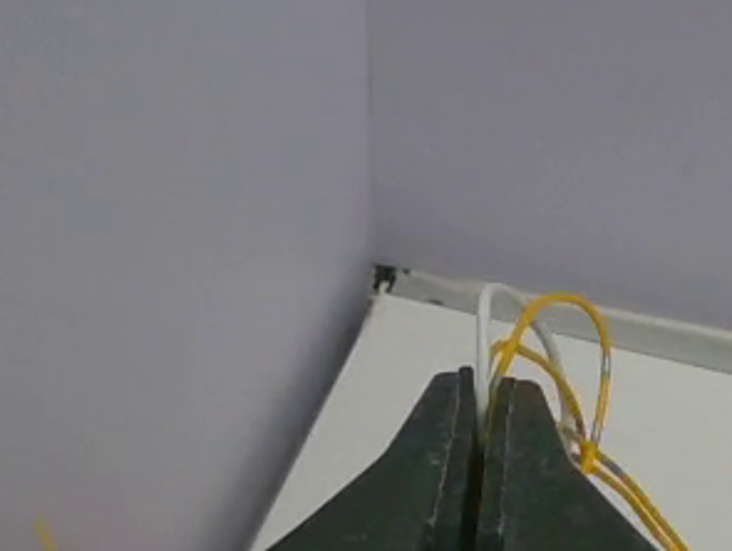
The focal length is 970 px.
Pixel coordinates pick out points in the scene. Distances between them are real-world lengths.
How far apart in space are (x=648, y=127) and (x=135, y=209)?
33.0 centimetres

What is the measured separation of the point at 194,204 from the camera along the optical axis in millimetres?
440

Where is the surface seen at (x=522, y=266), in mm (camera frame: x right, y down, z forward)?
(114, -6, 696)

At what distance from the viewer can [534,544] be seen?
0.081 metres

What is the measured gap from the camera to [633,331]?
0.670m

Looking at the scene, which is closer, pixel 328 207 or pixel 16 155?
pixel 16 155

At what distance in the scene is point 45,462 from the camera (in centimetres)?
37.5

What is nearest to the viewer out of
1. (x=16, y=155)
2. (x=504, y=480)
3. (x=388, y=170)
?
(x=504, y=480)

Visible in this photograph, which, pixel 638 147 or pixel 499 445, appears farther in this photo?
pixel 638 147

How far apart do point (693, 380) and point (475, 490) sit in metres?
0.573

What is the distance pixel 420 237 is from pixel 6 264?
0.411m

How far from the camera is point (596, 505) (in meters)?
0.091

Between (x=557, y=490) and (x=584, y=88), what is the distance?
0.517 metres

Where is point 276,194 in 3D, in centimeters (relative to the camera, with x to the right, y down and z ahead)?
(-4.5, -4.2, 52.5)

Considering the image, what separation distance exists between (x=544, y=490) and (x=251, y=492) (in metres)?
0.507

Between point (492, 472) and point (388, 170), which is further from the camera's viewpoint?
point (388, 170)

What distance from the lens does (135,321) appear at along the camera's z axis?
41.4 centimetres

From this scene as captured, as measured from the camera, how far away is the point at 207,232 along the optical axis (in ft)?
1.501

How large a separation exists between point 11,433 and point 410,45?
35.3cm

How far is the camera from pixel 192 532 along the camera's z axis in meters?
0.524

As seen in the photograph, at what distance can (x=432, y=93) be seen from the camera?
0.624 meters

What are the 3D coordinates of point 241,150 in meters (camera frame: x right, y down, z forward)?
(-0.056, -0.058, 0.472)

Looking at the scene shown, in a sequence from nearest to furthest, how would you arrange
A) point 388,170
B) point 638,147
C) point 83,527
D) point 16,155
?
point 16,155 → point 83,527 → point 638,147 → point 388,170
